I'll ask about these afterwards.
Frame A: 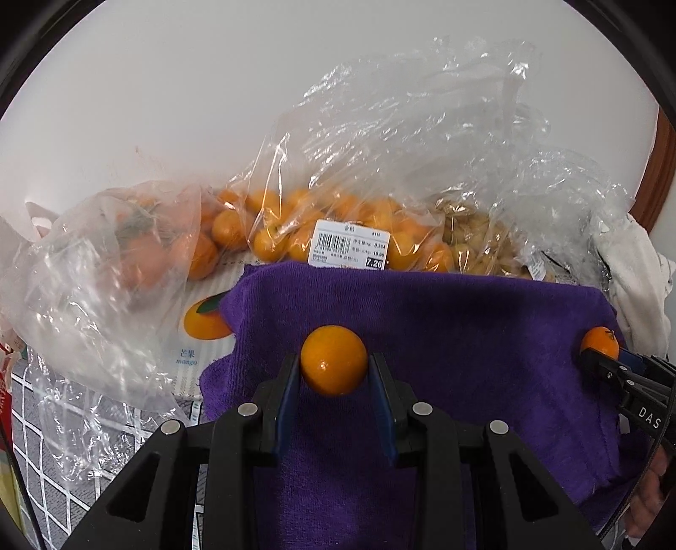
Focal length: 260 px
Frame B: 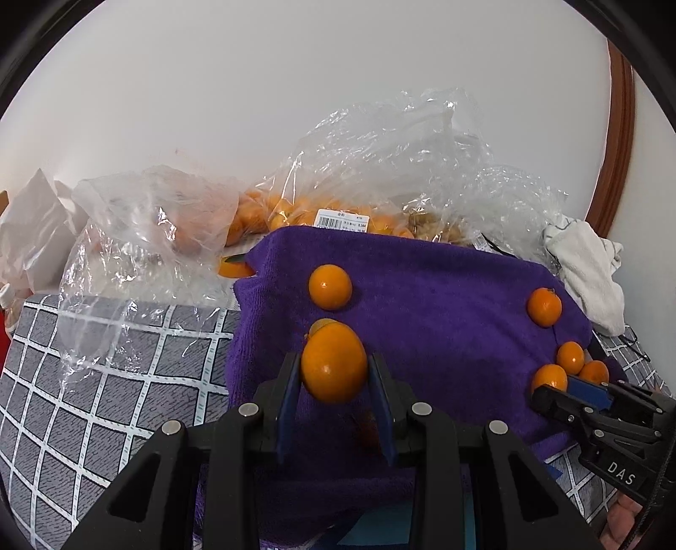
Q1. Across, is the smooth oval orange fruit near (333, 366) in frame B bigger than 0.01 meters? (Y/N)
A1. Y

